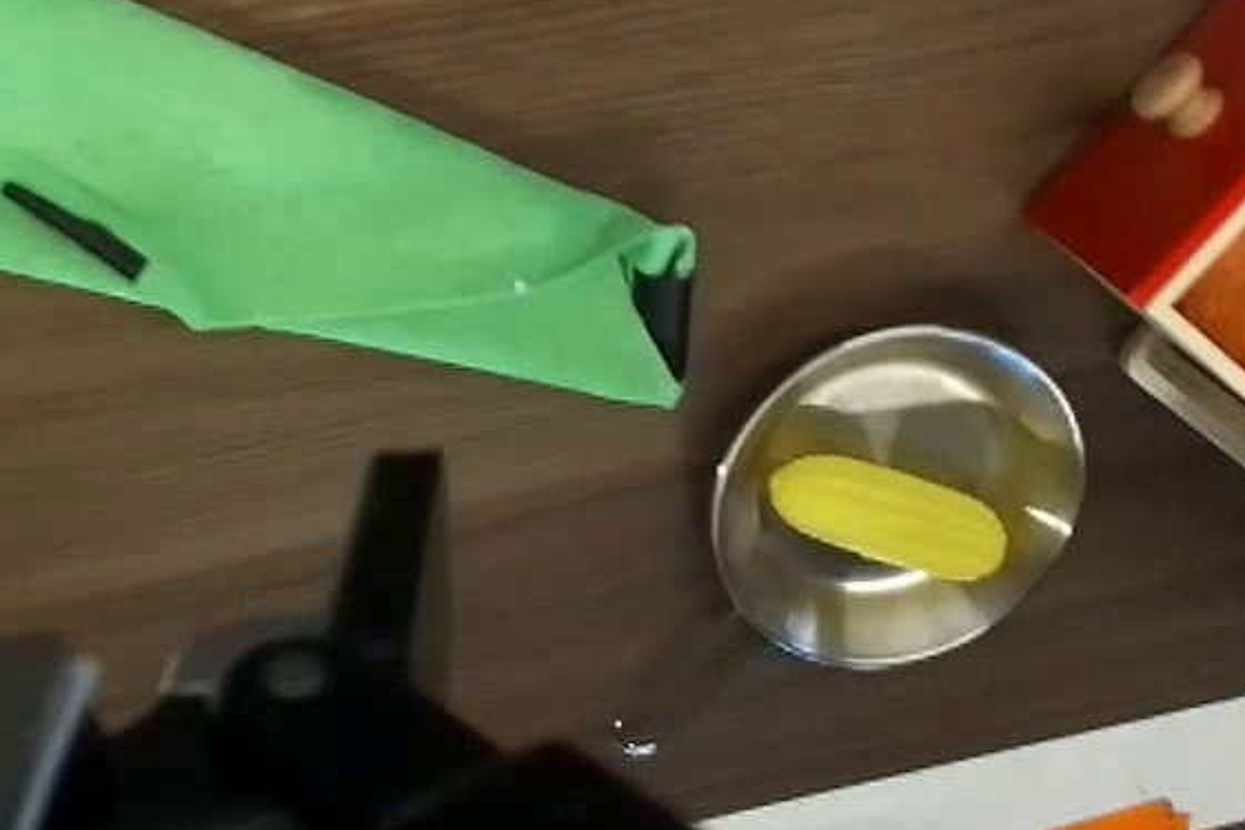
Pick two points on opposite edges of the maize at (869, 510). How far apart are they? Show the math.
Actual span ≈ 9.9 cm
Endpoints: (766, 482), (1007, 549)
Apparent span = √((1007 − 766)² + (549 − 482)²) = 250 px
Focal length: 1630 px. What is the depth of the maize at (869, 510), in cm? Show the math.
Depth = focal length × actual span ÷ apparent span = 1630 × 9.9 ÷ 250 = 64.5 cm
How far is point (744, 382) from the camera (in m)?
0.591
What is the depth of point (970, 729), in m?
0.665
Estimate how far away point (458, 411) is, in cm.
57.6
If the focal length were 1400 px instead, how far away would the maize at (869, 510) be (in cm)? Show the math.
Depth = focal length × actual span ÷ apparent span = 1400 × 9.9 ÷ 250 = 55.4 cm
